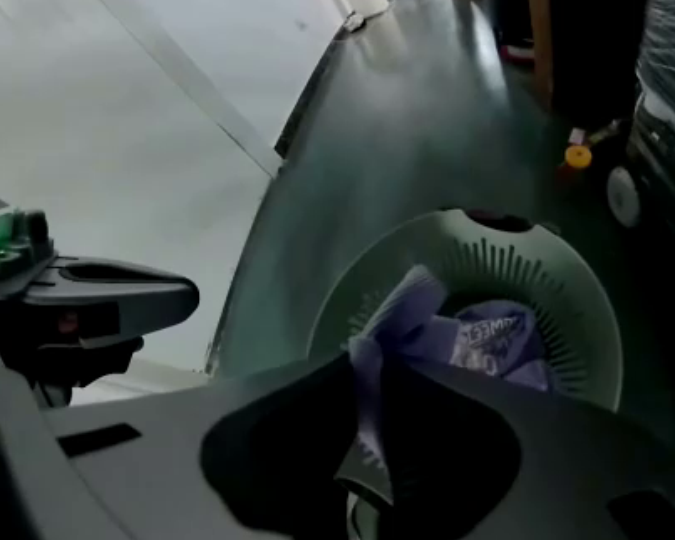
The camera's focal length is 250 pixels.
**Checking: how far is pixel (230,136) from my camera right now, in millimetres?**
957 millimetres.

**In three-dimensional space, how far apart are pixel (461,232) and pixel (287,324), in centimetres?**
58.1 centimetres.

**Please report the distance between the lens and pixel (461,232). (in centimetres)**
31.2 centimetres.

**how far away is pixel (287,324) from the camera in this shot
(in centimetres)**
75.3 centimetres.

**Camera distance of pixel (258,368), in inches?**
29.4 inches.

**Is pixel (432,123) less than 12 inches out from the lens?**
No.

